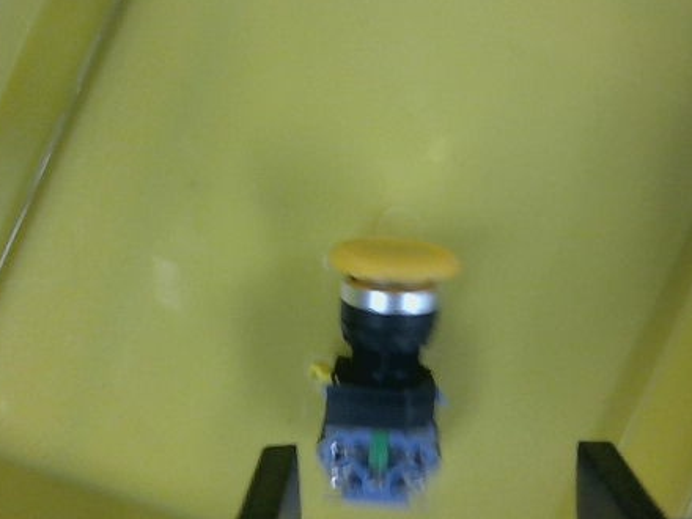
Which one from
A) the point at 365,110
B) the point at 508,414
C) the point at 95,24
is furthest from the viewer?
the point at 508,414

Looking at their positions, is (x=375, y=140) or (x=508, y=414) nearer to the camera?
(x=375, y=140)

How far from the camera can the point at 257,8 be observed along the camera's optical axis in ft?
0.728

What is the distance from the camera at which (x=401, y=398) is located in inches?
8.56

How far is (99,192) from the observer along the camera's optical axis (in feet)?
0.735

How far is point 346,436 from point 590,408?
0.095 m

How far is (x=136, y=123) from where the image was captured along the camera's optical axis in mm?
222

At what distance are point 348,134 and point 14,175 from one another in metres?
0.098

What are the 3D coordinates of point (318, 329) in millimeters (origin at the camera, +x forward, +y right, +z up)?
(241, -9, -23)

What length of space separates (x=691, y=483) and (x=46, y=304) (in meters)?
0.213

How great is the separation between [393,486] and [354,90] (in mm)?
123

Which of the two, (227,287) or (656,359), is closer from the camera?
(227,287)

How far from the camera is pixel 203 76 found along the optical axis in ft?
0.731

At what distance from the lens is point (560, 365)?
10.03 inches

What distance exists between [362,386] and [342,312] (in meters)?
0.023

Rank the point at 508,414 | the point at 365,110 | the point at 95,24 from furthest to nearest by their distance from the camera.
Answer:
the point at 508,414
the point at 365,110
the point at 95,24

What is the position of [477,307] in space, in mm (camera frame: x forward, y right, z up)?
(247, 44, -16)

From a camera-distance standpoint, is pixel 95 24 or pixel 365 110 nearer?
pixel 95 24

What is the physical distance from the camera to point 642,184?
249 mm

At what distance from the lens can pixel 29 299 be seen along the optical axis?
226mm

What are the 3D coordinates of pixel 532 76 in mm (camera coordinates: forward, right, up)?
(237, 62, 61)

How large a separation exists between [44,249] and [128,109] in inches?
1.92

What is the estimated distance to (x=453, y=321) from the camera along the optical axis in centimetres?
24.7
